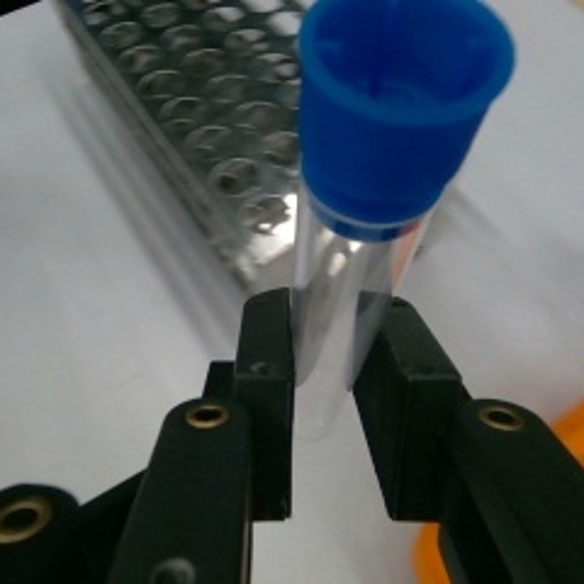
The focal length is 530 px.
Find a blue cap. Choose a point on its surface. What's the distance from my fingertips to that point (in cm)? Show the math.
Where the fingertips would meet: at (311, 322), depth ≈ 11.2 cm
Blue cap: at (407, 59), depth ≈ 5.1 cm
Ahead = object depth − fingertip depth = 5.1 − 11.2 = -6.1 cm
Right of the fingertips ≈ 0.4 cm
Down from the fingertips ≈ -2.9 cm
Distance = √(ahead² + right² + down²) = √((-6.1)² + 0.4² + (-2.9)²) = 6.8 cm
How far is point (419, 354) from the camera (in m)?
0.077
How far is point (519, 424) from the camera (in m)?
0.066
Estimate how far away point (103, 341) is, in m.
0.267
